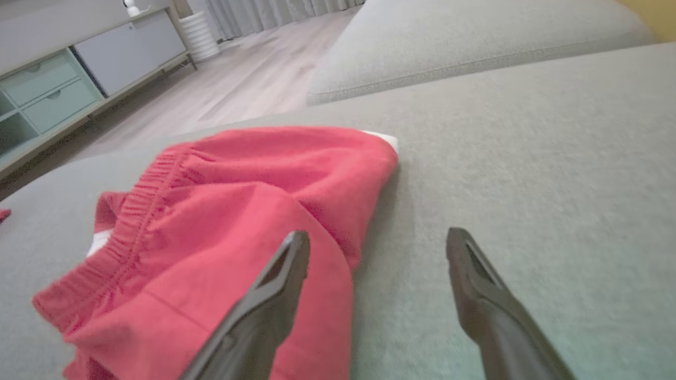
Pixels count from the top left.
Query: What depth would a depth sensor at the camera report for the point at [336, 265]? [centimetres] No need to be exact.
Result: 15
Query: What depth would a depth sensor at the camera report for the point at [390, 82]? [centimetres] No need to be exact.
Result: 55
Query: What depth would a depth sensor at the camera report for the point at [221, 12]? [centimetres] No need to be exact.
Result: 370
